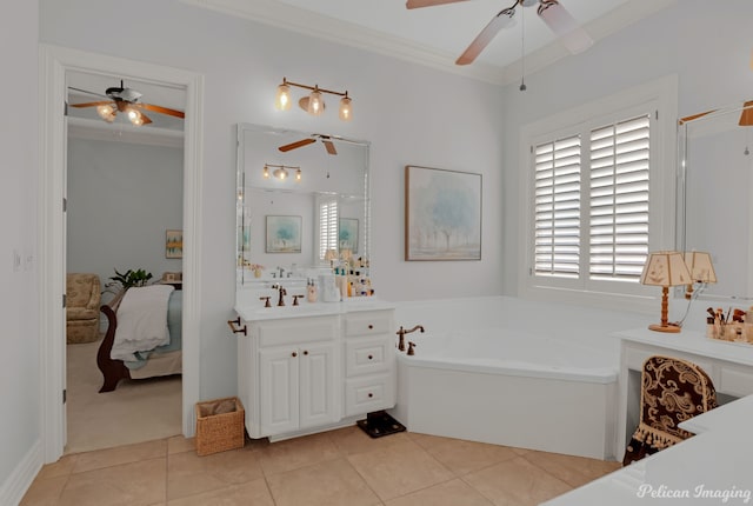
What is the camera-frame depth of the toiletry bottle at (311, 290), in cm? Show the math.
Edges: (310, 277), (310, 302)
True span parallel to the image plane ~ 19.7 cm
Span in pixels = 302 - 277 = 25 px
Focal length ~ 410 px
Distance from the camera = focal length * true span / span in pixels = 410 * 19.7 / 25 = 323.1 cm
